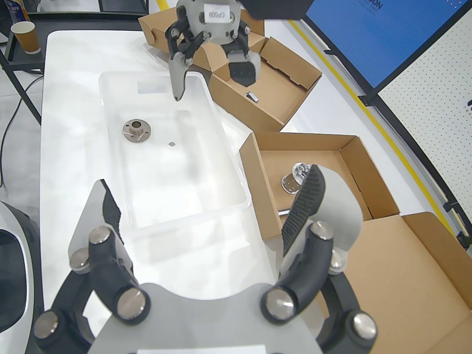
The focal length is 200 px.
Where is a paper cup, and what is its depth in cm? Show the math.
Position in the image: (23, 38)
Edges: (21, 22), (30, 54)
Size in pixels = sqrt((30 - 21)^2 + (54 - 22)^2) = 33 px
True size: about 11.5 cm
Distance = focal length * true size / size in pixels = 200 * 11.5 / 33 = 69.7 cm
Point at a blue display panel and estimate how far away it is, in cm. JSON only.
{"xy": [390, 3], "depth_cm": 126.9}
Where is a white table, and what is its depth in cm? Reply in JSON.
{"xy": [69, 64], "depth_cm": 43.7}
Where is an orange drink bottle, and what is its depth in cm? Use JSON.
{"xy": [12, 3], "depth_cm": 65.2}
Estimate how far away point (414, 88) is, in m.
1.396
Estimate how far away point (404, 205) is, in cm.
115.0
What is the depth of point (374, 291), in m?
0.274
